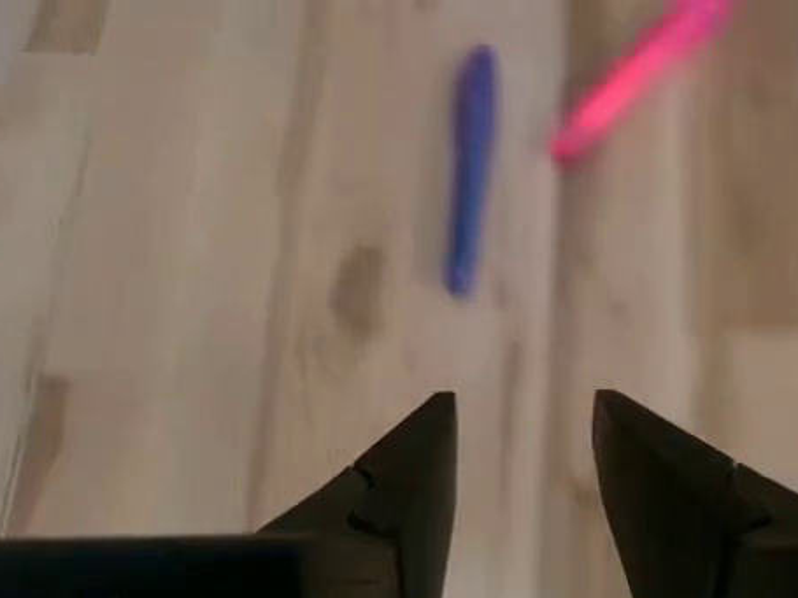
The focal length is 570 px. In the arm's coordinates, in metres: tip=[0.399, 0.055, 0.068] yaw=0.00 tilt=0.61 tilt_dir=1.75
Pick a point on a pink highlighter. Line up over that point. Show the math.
Pink highlighter: at (670, 41)
Spot straight below the gripper: (539, 429)
Gap right in the picture ≈ 0.049 m
Gap up in the picture ≈ 0.131 m
Picture right, in the arm's axes = (cos(yaw), sin(yaw)) = (cos(0.00), sin(0.00)) = (1.000, 0.000)
Picture up, in the arm's axes = (-sin(yaw), cos(yaw)) = (0.000, 1.000)
Move = gap right × picture right + gap up × picture up = 0.049 × (1.000, 0.000) + 0.131 × (0.000, 1.000) = (0.049, 0.131) m
Target = tip + move = (0.399, 0.055) + (0.049, 0.131) = (0.448, 0.186) m
Distance to move = √(0.049² + 0.131²) = 0.140 m
Lined up before the move (within 0.02 m)? 0.140 ≥ 0.02, so no
